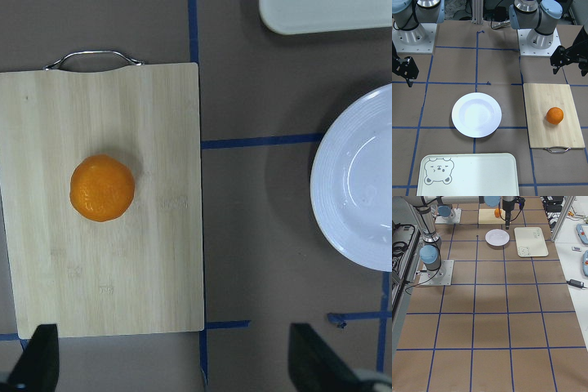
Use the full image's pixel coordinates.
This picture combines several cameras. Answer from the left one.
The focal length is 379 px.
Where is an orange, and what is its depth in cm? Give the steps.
Pixel: (102, 187)
Endpoints: (74, 172), (129, 206)
Size in pixels = sqrt((129 - 74)^2 + (206 - 172)^2) = 65 px
Physical size: about 6.9 cm
Depth = focal length * physical size / size in pixels = 379 * 6.9 / 65 = 40.2 cm
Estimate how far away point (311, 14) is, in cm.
42.7
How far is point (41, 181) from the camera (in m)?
0.46
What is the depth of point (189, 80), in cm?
44.0
